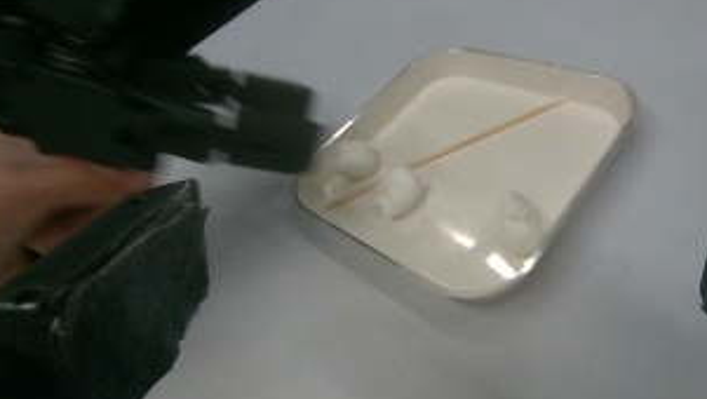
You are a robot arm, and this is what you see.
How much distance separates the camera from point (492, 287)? 21.3 cm
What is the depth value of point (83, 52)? 20.9 cm
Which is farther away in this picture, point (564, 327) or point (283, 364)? Point (283, 364)
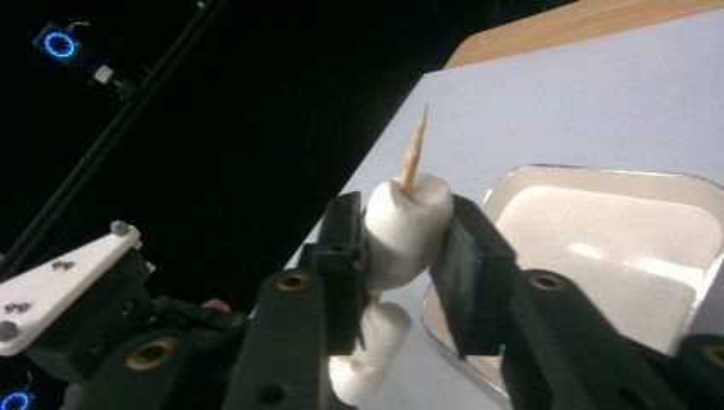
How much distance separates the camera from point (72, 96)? 89.7 cm
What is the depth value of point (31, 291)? 14.4 cm
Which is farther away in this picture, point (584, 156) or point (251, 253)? Point (251, 253)
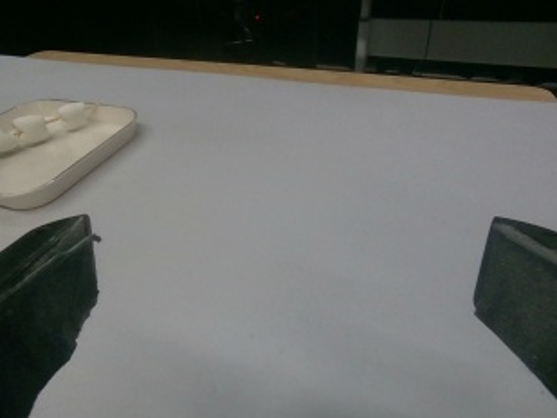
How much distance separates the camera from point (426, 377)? 17.4 cm
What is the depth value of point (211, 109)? 40.0 cm
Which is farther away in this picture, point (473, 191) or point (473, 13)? Point (473, 13)
